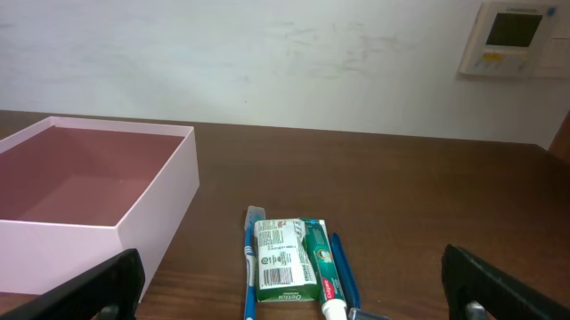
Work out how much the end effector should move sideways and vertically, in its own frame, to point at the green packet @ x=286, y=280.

Shift 0.1 inches right and 5.2 inches down.

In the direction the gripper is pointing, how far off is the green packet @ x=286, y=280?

It's 4.5 inches.

